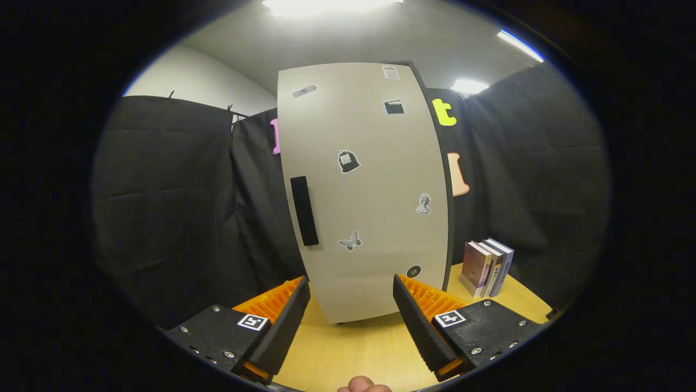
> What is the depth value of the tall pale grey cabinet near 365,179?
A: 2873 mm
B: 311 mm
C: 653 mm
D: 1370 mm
B
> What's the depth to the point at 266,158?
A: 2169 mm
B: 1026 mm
B
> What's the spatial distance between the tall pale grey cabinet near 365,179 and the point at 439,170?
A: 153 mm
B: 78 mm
A
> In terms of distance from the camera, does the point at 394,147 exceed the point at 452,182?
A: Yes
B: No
B
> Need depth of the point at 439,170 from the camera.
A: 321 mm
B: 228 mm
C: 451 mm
A
